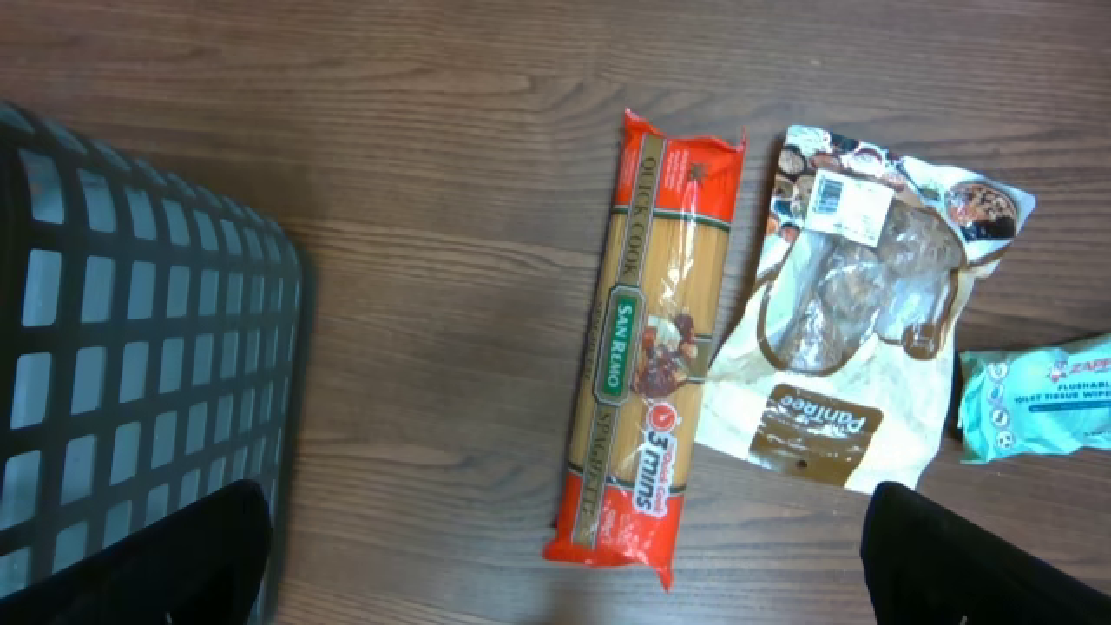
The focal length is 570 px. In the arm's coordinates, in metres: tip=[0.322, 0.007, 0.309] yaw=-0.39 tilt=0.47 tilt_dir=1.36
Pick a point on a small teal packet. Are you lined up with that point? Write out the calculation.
Small teal packet: at (1035, 401)
Where the gripper would land: (595, 365)
Gap right in the image: about 0.280 m
Gap up in the image: about -0.019 m
Image right, in the arm's axes = (cos(yaw), sin(yaw)) = (cos(-0.39), sin(-0.39)) = (0.925, -0.380)
Image up, in the arm's axes = (-sin(yaw), cos(yaw)) = (0.380, 0.925)
Move = gap right * image right + gap up * image up = 0.280 * (0.925, -0.380) + (-0.019) * (0.380, 0.925) = (0.252, -0.124) m
New position = tip + move = (0.322, 0.007) + (0.252, -0.124) = (0.574, -0.117) m
Distance to move = sqrt(0.252^2 + (-0.124)^2) = 0.281 m
Lined up (within 0.02 m)? 0.281 >= 0.02, so no
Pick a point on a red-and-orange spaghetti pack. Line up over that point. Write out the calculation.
Red-and-orange spaghetti pack: at (653, 313)
Where the gripper would land: (595, 365)
Gap right in the image: about 0.038 m
Gap up in the image: about 0.035 m
Image right, in the arm's axes = (cos(yaw), sin(yaw)) = (cos(-0.39), sin(-0.39)) = (0.925, -0.380)
Image up, in the arm's axes = (-sin(yaw), cos(yaw)) = (0.380, 0.925)
Move = gap right * image right + gap up * image up = 0.038 * (0.925, -0.380) + 0.035 * (0.380, 0.925) = (0.048, 0.018) m
New position = tip + move = (0.322, 0.007) + (0.048, 0.018) = (0.370, 0.025) m
Distance to move = sqrt(0.048^2 + 0.018^2) = 0.051 m
Already lined up (within 0.02 m)? 0.051 >= 0.02, so no
